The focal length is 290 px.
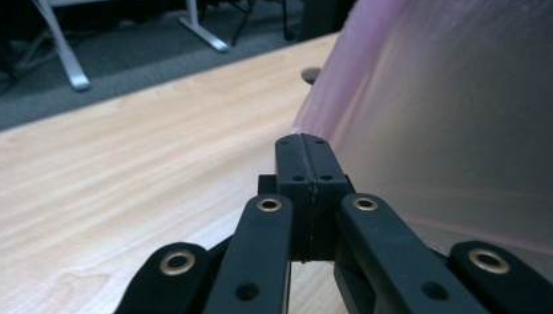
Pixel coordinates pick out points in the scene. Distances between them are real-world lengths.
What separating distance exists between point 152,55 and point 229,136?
162.1cm

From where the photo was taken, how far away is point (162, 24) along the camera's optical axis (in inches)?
75.64

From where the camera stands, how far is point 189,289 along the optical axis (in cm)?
5.2

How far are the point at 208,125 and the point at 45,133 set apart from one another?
14.5 cm

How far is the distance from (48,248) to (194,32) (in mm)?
1925

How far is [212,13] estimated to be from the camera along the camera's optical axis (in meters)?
2.119

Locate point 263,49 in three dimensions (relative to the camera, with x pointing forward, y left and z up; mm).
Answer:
(1834, 81, 682)

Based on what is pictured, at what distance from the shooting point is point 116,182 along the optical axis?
0.231 m

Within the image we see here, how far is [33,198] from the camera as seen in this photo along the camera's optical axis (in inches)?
8.44

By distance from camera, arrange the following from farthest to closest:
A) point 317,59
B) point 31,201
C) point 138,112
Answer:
point 317,59, point 138,112, point 31,201

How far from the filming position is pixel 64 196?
0.715 ft

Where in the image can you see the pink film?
[445,116]

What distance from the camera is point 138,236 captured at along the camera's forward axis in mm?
202

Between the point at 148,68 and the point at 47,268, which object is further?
the point at 148,68

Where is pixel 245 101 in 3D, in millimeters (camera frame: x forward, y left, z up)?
(324, 35, 62)

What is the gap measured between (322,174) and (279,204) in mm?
19

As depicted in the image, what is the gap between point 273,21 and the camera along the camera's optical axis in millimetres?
2152

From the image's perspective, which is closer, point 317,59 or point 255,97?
point 255,97
